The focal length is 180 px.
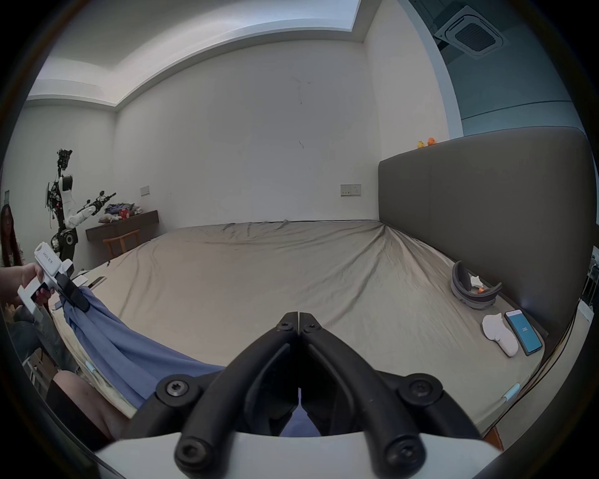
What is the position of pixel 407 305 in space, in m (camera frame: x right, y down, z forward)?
(0.274, 0.166, 0.374)

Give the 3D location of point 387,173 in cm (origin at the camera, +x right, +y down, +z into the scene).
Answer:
(63.7, -48.6, 113.5)

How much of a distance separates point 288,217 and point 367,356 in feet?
4.284

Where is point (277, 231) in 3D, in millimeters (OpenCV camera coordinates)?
(-149, -55, 1173)

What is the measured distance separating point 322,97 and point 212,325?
1.655 m

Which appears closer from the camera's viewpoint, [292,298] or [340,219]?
[292,298]

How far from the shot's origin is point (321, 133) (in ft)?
4.150

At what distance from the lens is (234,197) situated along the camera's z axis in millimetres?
1460

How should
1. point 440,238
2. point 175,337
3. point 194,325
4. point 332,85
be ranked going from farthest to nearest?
point 332,85, point 440,238, point 194,325, point 175,337

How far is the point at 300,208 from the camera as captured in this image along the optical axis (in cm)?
146.1

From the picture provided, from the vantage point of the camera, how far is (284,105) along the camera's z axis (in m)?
1.206

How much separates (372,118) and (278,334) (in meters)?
1.655

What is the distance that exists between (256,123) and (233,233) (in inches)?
37.06

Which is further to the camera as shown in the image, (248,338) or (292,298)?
(292,298)

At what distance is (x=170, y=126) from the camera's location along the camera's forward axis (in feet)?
4.124

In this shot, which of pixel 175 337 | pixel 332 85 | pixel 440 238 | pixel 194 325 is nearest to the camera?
pixel 175 337

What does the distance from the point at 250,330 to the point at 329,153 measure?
1.362m

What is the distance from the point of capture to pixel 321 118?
4.018ft

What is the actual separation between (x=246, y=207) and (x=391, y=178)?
1.173 metres

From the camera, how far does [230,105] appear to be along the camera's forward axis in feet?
3.973

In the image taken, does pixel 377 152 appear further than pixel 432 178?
Yes

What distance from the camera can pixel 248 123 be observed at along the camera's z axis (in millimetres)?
1263

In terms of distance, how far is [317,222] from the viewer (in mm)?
1359
